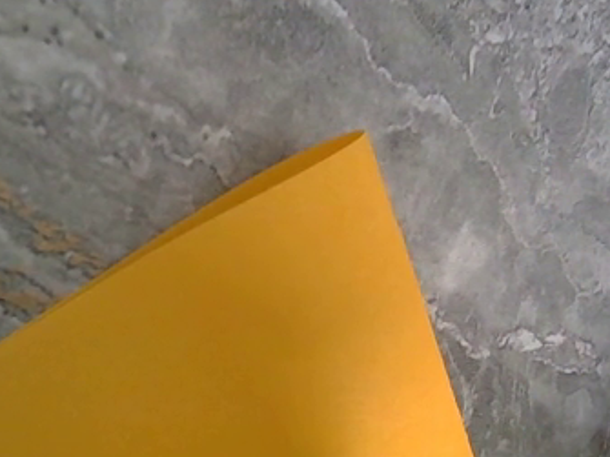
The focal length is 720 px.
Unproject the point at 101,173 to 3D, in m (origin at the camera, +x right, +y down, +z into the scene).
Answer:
(-0.018, -0.005, 0.066)

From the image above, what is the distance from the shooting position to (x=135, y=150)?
6.8 cm

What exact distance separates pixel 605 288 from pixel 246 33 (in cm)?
8.0

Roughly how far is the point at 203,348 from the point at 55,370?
15 millimetres

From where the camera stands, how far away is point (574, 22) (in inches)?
4.12

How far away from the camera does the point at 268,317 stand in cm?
7.7

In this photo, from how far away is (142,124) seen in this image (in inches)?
2.67

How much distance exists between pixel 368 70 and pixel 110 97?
0.03 m

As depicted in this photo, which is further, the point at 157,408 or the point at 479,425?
the point at 479,425

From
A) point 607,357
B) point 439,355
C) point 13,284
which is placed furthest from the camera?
point 607,357

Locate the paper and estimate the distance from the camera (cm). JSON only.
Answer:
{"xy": [155, 416], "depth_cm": 7.0}

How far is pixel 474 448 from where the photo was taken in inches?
4.15

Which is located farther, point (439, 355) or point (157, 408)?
point (439, 355)

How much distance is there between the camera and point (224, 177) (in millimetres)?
74

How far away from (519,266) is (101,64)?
0.07 meters

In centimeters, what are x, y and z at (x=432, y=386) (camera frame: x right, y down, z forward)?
(1.7, 2.1, 9.4)

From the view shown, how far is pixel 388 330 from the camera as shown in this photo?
87 mm

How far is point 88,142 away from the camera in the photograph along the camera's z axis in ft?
0.21
